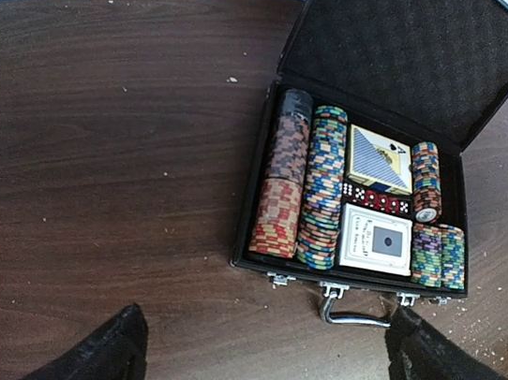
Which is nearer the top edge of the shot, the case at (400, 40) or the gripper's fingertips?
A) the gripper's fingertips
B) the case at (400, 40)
B

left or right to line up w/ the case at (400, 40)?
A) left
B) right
B

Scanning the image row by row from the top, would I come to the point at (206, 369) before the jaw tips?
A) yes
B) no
B

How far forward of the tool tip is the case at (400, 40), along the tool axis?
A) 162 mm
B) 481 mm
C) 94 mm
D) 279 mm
D

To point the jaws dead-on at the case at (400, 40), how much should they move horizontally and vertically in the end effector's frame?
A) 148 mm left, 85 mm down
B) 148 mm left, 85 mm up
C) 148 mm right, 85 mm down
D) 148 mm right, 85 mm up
D

